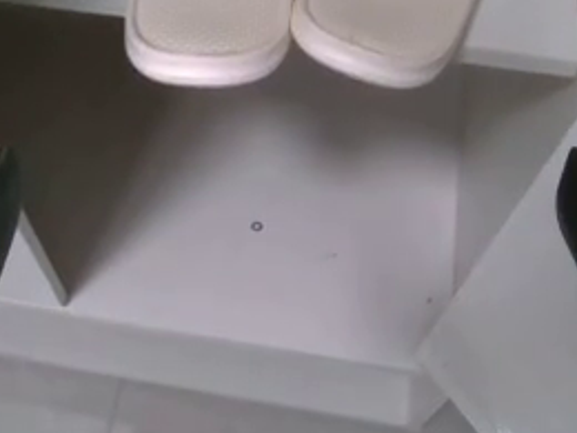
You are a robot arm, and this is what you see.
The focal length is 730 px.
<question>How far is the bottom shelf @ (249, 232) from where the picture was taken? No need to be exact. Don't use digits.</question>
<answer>Fifty-one centimetres.</answer>
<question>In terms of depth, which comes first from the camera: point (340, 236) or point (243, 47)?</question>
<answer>Point (243, 47).</answer>
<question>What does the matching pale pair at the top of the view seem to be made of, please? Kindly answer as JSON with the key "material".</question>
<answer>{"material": "foam or rubber"}</answer>
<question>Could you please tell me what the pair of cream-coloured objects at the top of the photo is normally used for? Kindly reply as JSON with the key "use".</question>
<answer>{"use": "wearing on the feet"}</answer>
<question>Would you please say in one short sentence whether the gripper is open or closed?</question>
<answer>The gripper is open.</answer>
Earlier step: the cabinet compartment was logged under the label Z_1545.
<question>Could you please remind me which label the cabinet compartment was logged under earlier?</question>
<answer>Label Z_1545</answer>
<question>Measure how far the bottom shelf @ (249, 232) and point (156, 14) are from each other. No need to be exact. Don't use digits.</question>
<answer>Twenty-two centimetres.</answer>
